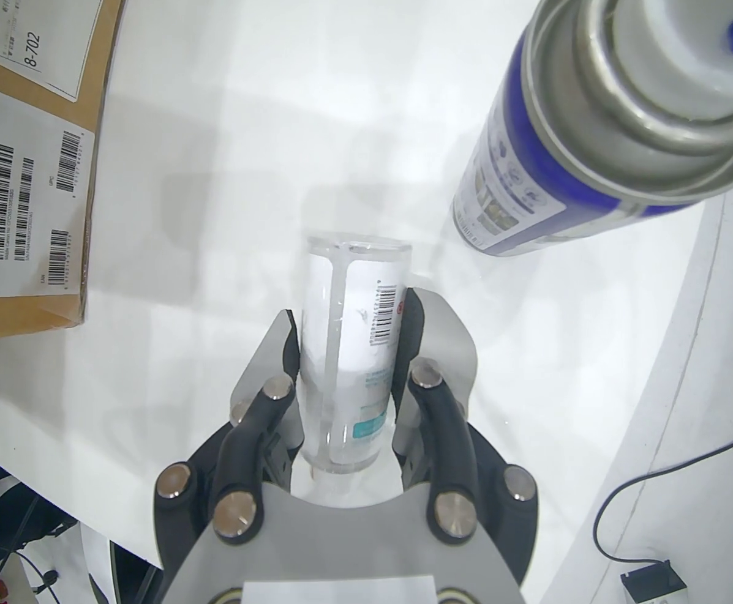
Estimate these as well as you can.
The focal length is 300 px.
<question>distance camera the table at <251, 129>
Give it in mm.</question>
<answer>149 millimeters</answer>
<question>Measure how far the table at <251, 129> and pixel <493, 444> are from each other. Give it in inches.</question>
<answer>7.9 inches</answer>
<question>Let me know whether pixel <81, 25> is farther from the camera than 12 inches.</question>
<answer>No</answer>
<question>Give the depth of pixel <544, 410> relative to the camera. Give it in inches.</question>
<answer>5.5 inches</answer>
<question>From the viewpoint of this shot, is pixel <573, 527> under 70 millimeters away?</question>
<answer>No</answer>
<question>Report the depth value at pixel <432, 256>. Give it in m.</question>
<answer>0.141 meters</answer>
